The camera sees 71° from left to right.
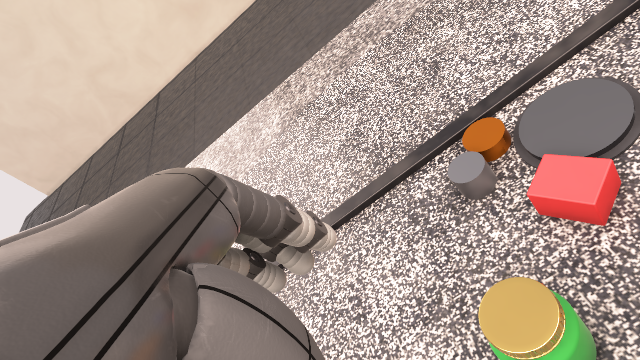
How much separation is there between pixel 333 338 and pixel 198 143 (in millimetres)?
3220

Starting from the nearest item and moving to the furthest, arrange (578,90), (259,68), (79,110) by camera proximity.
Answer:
(578,90), (259,68), (79,110)

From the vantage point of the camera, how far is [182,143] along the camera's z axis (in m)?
3.786

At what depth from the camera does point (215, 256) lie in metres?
0.096

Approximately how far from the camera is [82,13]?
455.3cm

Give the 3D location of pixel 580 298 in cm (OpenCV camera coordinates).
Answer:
(22.9, 10.4, 39.2)

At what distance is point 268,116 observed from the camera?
3.221 feet

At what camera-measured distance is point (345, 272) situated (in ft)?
1.911

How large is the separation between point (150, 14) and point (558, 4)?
4.834 meters

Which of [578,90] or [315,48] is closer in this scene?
[578,90]

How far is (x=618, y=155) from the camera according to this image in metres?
0.441

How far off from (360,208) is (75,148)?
5676 millimetres

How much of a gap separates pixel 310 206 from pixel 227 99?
3.173 metres

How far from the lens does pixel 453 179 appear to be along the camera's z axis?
0.511 metres

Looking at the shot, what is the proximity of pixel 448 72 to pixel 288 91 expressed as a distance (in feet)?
1.343

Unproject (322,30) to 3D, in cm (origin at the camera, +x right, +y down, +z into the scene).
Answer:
(1.8, -110.3, 328.9)

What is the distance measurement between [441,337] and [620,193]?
0.220 meters

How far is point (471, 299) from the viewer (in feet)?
1.491

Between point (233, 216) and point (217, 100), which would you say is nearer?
point (233, 216)

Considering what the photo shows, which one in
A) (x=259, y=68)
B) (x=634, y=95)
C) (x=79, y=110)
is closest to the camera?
(x=634, y=95)

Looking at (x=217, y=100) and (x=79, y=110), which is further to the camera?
(x=79, y=110)

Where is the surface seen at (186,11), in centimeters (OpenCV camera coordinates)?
(-142.3, -179.6, 475.2)

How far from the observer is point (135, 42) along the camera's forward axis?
4.829 m
